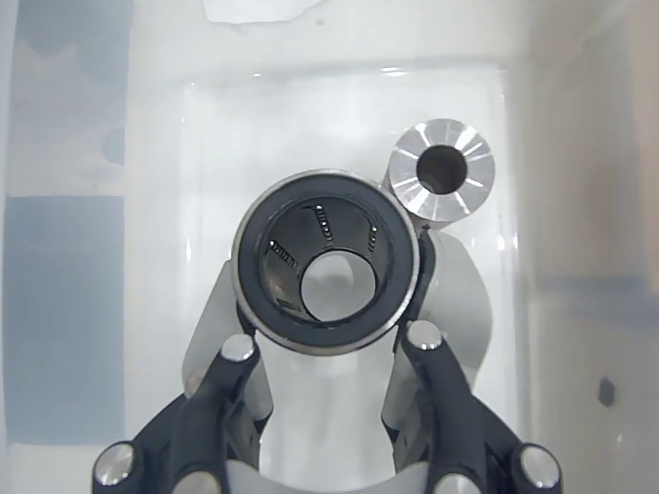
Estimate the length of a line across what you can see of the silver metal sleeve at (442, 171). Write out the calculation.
True size ≈ 3.8 cm
Edge pixels: (405, 131), (477, 208)
Apparent size = √((477 - 405)² + (208 - 131)²) = 105 px
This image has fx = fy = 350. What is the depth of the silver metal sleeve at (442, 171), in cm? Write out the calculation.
Distance from the camera = focal length × true size / apparent size = 350 × 3.8 / 105 = 12.7 cm
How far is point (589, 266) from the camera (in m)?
0.125
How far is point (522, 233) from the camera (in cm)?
16.9
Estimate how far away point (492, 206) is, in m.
0.173
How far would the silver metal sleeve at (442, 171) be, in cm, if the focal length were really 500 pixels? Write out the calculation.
Distance from the camera = focal length × true size / apparent size = 500 × 3.8 / 105 = 18.1 cm
